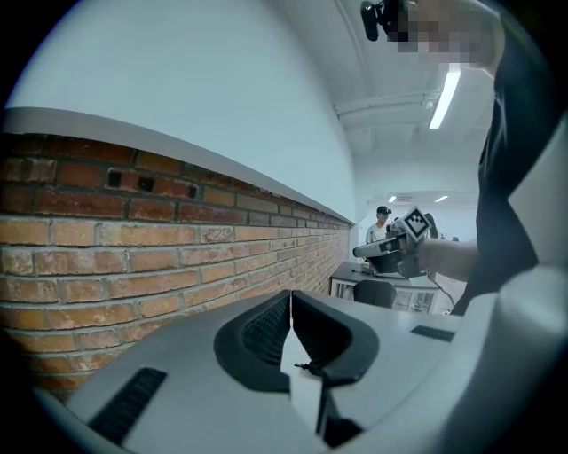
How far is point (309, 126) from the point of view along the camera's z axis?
61.2 centimetres

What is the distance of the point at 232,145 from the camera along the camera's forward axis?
260mm

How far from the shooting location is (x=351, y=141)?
2329 millimetres

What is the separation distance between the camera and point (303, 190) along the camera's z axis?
0.552m

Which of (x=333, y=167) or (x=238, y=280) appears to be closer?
(x=238, y=280)

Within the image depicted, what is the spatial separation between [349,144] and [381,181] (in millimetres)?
1060

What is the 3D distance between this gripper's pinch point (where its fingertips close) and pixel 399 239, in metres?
0.294

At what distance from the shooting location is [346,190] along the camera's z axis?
5.120 ft

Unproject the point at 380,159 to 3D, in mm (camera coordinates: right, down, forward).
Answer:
(2137, -1548, 2488)

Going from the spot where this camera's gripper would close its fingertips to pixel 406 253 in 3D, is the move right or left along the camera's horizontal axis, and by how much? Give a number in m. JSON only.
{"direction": "right", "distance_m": 0.269}

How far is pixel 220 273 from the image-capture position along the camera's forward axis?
0.388 metres

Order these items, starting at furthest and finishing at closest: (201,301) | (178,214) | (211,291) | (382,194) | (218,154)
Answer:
(382,194), (211,291), (201,301), (178,214), (218,154)

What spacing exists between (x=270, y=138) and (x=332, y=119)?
4.140 feet

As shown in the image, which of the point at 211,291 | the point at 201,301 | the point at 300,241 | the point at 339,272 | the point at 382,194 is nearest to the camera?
the point at 201,301

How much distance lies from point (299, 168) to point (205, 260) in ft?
1.551

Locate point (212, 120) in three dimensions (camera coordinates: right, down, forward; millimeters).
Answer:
(-150, -219, 210)

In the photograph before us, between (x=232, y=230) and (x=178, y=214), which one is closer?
(x=178, y=214)

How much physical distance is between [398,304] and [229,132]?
307.5cm

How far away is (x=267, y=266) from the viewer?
22.71 inches

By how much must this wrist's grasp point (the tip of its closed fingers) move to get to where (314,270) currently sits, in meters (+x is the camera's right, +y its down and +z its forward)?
(0.224, 0.303, 0.938)

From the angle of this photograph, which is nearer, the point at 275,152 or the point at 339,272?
the point at 275,152

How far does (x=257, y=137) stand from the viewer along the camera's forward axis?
319mm

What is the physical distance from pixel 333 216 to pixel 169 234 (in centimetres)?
150.8

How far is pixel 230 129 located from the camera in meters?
0.248

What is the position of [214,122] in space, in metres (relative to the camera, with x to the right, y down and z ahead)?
(-0.147, -0.215, 0.215)

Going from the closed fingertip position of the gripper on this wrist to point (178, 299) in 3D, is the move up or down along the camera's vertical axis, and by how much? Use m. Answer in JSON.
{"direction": "down", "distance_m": 0.138}

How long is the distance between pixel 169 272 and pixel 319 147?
0.913 m
